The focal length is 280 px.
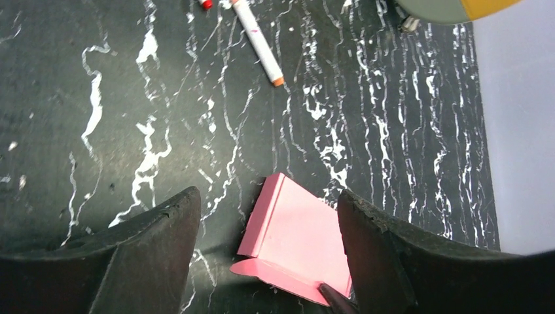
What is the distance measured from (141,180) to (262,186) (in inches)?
4.42

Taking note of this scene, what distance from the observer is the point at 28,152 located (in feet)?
0.600

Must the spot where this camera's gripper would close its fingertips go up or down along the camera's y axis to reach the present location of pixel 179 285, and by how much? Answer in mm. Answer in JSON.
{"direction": "down", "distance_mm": 34}

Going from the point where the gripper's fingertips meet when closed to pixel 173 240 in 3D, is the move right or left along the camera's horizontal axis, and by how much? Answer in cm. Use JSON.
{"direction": "left", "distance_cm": 3.6}

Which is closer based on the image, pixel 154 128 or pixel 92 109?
pixel 92 109

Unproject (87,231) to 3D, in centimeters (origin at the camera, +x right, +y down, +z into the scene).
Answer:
(-12.9, 5.0, 19.6)

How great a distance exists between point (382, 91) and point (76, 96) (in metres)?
0.381

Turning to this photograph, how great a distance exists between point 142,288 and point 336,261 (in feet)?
0.788

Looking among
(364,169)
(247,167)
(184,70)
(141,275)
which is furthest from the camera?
(364,169)

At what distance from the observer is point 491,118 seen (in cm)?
65.2

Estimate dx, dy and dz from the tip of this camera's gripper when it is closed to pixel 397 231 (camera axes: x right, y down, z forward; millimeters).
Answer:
(41, 4, -62)

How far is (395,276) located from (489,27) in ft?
2.802

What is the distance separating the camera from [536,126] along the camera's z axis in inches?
23.43

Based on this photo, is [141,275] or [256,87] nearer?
[141,275]

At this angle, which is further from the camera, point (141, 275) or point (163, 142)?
point (163, 142)

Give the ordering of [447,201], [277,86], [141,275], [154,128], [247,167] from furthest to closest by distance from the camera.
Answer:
1. [447,201]
2. [277,86]
3. [247,167]
4. [154,128]
5. [141,275]

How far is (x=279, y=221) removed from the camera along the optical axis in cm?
25.6

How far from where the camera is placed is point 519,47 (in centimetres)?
62.9

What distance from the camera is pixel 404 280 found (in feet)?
0.243

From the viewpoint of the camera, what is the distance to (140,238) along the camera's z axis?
0.082 metres

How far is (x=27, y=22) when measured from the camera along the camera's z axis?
19.1cm

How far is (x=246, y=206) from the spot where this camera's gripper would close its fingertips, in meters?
0.125

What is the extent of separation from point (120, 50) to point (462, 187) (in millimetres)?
594

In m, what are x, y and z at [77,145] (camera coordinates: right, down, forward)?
(-0.138, -0.010, 0.199)

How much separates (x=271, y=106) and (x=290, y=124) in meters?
0.030

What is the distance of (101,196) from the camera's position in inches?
7.99

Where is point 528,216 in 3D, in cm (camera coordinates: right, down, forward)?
(54.3, 12.0, 59.3)
